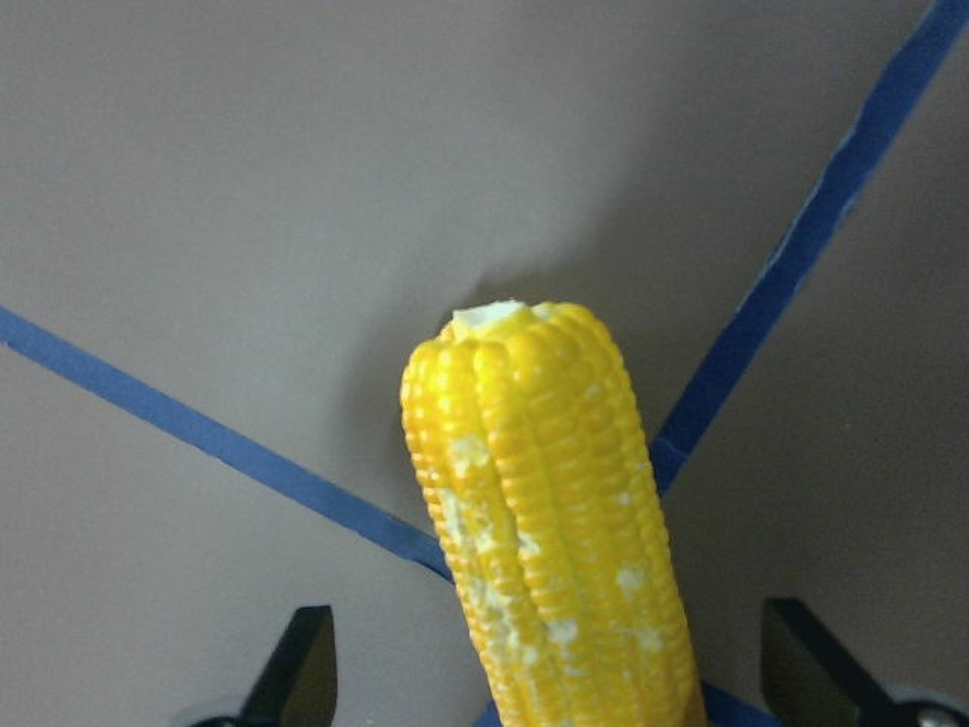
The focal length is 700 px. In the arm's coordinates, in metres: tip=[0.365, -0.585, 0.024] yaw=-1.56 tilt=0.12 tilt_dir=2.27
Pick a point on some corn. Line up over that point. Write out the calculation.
Corn: pixel (526, 443)
Going straight down, the gripper lands at: (543, 618)
Gap right in the picture: about -0.002 m
Gap up in the picture: about 0.049 m
Picture right, in the arm's axes = (cos(yaw), sin(yaw)) = (cos(-1.56), sin(-1.56)) = (0.011, -1.000)
Picture up, in the arm's axes = (-sin(yaw), cos(yaw)) = (1.000, 0.011)
Move = gap right * picture right + gap up * picture up = -0.002 * (0.011, -1.000) + 0.049 * (1.000, 0.011) = (0.049, 0.003) m
Target = tip + move = (0.365, -0.585) + (0.049, 0.003) = (0.414, -0.582) m
Length of the move = sqrt(0.049^2 + 0.003^2) = 0.049 m
Lined up before the move (within 0.02 m)? 0.049 >= 0.02, so no
